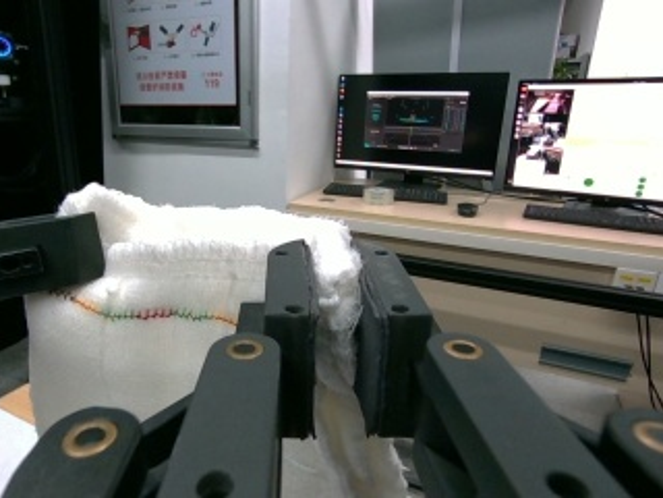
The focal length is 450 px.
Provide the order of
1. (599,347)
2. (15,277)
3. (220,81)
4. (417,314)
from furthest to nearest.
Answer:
(220,81), (599,347), (15,277), (417,314)

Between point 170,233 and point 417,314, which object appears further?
point 170,233

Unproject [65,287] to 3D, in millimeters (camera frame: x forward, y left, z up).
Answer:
(150, 93, -13)

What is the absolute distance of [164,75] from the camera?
1.506 metres

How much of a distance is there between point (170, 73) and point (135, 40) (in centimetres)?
18.3

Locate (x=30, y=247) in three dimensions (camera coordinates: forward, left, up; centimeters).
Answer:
(14.0, 10.0, 0.0)

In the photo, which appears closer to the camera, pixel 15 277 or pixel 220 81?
pixel 15 277

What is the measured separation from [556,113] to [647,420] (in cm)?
163.1

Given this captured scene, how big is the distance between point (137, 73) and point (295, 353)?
5.712 feet

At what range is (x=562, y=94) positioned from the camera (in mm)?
1458

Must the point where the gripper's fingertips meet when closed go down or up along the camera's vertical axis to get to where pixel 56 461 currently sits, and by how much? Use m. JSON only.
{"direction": "down", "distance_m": 0.017}

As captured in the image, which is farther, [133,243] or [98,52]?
[98,52]

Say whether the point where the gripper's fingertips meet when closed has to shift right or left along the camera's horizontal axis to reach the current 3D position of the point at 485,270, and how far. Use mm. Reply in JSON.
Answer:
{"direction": "right", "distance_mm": 336}

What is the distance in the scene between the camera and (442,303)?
143.8cm

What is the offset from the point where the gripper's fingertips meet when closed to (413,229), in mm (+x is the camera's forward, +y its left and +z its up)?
(1238, -238, 64)

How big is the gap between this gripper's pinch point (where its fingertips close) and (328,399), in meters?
0.031

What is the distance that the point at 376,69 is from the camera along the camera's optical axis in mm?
1904

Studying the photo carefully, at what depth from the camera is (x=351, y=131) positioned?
1793 millimetres

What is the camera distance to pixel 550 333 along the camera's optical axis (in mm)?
1338

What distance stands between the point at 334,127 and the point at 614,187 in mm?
965

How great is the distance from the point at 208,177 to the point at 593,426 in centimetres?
160.5

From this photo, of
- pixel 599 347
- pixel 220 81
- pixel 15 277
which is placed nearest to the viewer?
pixel 15 277

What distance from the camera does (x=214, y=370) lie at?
62 mm

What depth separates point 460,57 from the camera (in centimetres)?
174.7

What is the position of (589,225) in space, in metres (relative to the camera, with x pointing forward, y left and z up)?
(1.354, -0.732, 0.068)

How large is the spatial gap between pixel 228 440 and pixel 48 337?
0.138 m

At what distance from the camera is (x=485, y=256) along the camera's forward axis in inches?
51.72
